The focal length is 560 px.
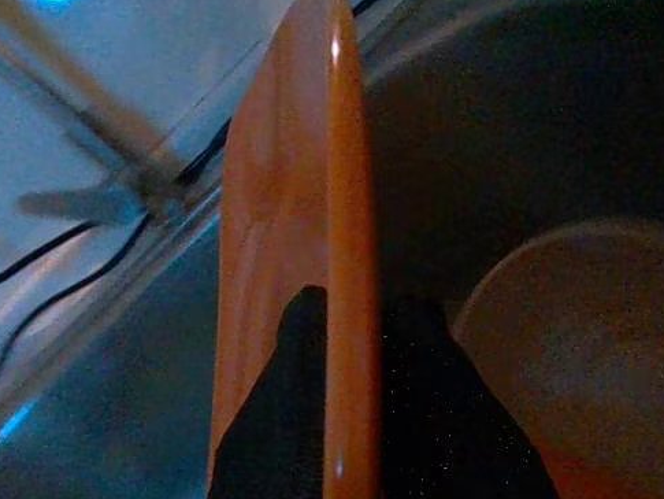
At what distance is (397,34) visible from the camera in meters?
0.30

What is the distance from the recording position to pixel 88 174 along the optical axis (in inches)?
15.33

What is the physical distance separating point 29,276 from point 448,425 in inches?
16.79

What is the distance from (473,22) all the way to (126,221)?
9.15 inches

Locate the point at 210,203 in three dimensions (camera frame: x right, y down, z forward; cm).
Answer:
(-7.6, -2.8, 33.8)

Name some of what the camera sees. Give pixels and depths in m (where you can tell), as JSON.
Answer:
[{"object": "plate", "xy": [293, 226]}, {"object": "white bowl", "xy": [630, 348], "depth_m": 0.240}]

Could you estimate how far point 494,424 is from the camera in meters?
0.07

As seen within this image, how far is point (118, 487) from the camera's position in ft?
1.23

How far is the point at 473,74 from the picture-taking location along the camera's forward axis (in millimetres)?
265

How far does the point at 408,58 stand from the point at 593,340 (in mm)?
163

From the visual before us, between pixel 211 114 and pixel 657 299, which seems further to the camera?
pixel 211 114

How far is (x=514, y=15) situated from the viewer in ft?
0.77

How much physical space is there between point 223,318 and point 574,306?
0.17m

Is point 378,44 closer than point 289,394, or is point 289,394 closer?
point 289,394

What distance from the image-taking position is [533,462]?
0.208 feet

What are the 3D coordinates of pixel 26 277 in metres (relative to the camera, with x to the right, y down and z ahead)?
(-0.235, 0.022, 0.413)

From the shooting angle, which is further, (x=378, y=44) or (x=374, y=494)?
(x=378, y=44)

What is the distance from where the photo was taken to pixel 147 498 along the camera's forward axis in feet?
1.25
